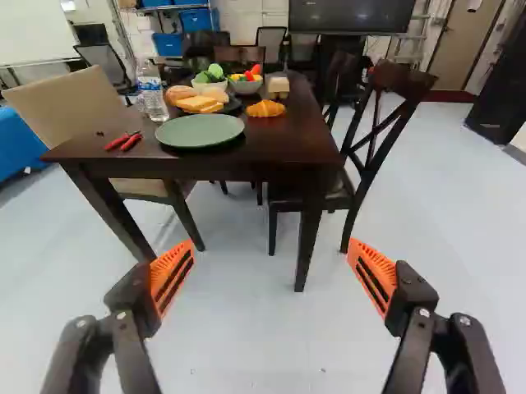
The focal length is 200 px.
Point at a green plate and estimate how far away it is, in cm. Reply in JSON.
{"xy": [200, 130], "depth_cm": 59.1}
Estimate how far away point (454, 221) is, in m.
1.221
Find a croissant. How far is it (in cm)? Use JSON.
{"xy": [265, 108], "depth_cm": 67.2}
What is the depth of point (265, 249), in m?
1.083
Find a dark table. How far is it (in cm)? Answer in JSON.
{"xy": [279, 151], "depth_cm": 49.6}
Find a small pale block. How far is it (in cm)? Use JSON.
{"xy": [279, 86], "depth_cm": 83.5}
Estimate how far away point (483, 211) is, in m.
1.286
